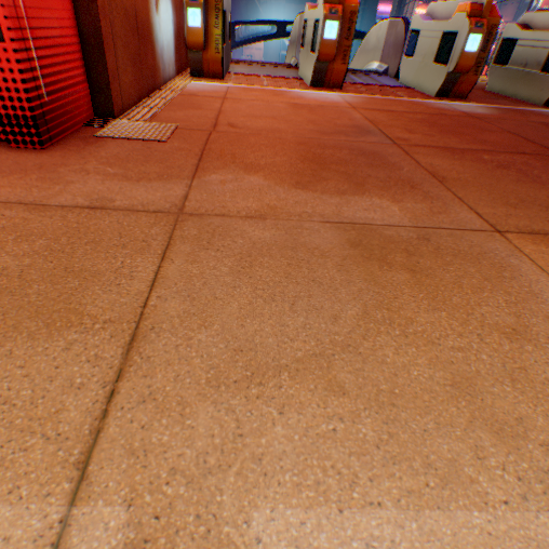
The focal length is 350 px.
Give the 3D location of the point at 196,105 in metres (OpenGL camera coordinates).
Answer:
(-0.82, 1.75, -3.54)

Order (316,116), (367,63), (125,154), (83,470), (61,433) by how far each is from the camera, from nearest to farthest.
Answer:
(83,470) → (61,433) → (125,154) → (316,116) → (367,63)

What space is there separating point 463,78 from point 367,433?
5.97 meters

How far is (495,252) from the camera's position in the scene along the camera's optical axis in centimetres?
155

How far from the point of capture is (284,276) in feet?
4.11

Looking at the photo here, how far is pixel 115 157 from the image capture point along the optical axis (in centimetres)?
209

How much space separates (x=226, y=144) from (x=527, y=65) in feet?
20.3

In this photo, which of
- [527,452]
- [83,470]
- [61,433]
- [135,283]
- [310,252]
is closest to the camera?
[83,470]

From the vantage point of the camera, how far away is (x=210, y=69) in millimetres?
4937

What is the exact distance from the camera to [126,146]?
89.6 inches

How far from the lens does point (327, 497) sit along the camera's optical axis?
676 millimetres

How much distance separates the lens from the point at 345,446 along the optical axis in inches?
30.0

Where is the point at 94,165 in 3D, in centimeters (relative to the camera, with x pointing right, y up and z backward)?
(-104, 63, -194)

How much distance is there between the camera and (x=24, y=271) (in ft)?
3.69

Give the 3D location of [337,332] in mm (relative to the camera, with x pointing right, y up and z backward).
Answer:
(187, -173, -1046)

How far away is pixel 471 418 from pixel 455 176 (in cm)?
195

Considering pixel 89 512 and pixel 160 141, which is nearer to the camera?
pixel 89 512

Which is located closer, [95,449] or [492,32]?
[95,449]

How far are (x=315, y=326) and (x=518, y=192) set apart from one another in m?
1.92

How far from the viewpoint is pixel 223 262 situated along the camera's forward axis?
4.22ft

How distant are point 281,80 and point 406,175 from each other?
4.27 metres

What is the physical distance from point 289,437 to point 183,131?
255 centimetres

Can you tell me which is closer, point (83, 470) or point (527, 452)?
point (83, 470)
